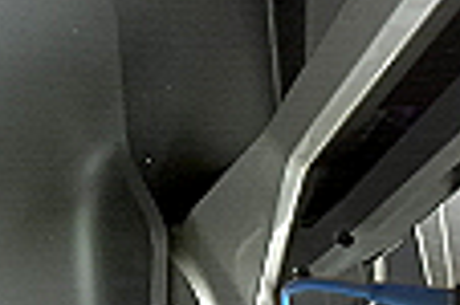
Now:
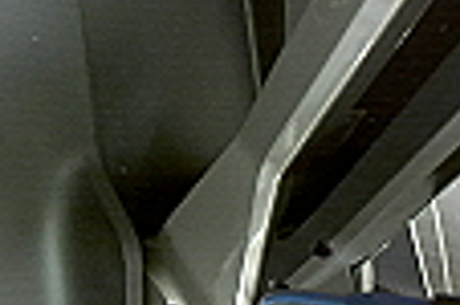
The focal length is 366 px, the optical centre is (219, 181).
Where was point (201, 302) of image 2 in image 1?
[225, 287]
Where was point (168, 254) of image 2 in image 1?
[193, 241]
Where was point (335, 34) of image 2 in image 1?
[368, 35]
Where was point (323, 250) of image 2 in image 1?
[347, 238]
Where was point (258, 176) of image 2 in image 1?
[287, 165]
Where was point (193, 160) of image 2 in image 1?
[214, 157]
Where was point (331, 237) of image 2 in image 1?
[356, 226]
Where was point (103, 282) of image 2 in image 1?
[130, 266]
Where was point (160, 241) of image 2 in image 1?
[185, 230]
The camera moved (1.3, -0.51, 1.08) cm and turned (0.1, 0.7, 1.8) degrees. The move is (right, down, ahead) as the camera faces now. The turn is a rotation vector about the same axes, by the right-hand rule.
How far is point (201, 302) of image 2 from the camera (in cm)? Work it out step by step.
In image 1: (225, 287)
Lens distortion: small
With the camera's turn undone = (225, 287) rotated by (-0.1, -0.7, -1.8) degrees = (224, 288)
Shift in x = 224 − 201 = 23 px
Pixels from centre = 224 − 219 = 5 px
Depth = (focal length × move right − pixels from centre × move ahead) ÷ shift = (366 × 1.3 − 5 × 1.08) ÷ 23 = (475.8 − 5.4) ÷ 23 = 470.4 ÷ 23 = 20.5 cm
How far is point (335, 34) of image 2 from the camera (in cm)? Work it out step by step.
In image 1: (368, 35)
Lens distortion: small
With the camera's turn undone = (368, 35) rotated by (-0.1, -0.7, -1.8) degrees = (358, 32)
Shift in x = 358 − 335 = 23 px
Pixels from centre = 358 − 219 = 139 px
Depth = (focal length × move right − pixels from centre × move ahead) ÷ shift = (366 × 1.3 − 139 × 1.08) ÷ 23 = (475.8 − 150.12) ÷ 23 = 325.68 ÷ 23 = 14.2 cm
